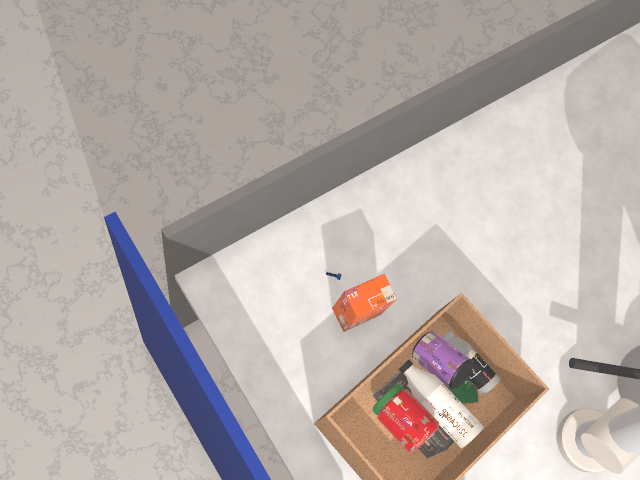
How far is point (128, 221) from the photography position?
8.194 feet

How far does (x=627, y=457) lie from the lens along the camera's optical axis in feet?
5.404

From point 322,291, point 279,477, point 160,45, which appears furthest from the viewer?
point 160,45

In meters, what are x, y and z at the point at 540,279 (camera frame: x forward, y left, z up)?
(1.947, -0.510, -0.091)

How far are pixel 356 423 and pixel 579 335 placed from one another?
559 mm

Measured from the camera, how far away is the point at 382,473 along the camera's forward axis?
1765 millimetres

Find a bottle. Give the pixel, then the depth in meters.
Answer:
(442, 404), 1.661 meters

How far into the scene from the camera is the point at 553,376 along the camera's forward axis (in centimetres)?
188.3

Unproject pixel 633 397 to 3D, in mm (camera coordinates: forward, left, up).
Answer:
(1837, -684, -344)

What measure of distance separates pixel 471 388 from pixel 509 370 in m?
0.090

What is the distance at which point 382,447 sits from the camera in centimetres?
178.0

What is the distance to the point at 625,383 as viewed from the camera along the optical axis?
6.111 feet

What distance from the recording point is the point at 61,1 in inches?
105.30

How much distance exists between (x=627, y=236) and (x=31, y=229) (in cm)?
163.4

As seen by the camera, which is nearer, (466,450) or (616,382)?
(466,450)

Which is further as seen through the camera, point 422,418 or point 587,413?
point 587,413

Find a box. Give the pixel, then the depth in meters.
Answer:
[364,302], 1.703 meters

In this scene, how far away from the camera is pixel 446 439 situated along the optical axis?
5.580 ft

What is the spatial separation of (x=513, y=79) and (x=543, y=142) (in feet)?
0.607
